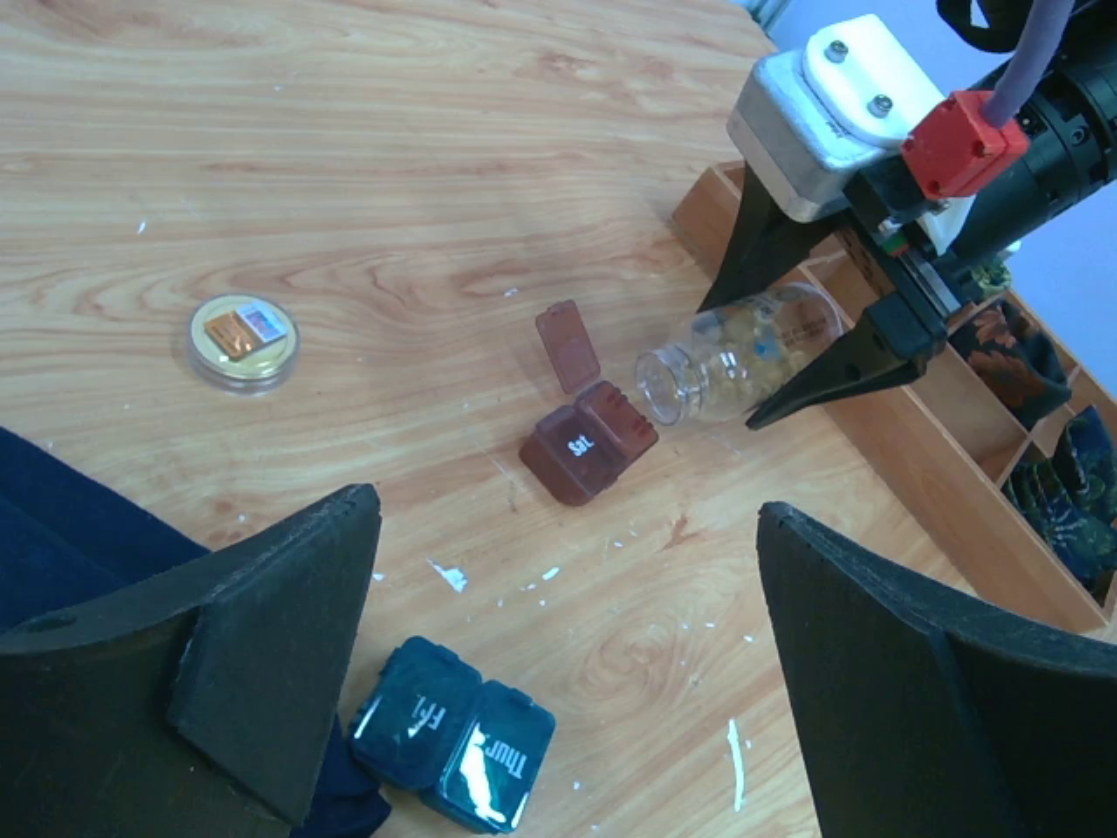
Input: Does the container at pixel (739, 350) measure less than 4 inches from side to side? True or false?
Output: true
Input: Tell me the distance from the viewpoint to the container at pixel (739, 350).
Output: approximately 11.5 inches
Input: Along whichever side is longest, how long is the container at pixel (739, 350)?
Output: approximately 3.9 inches
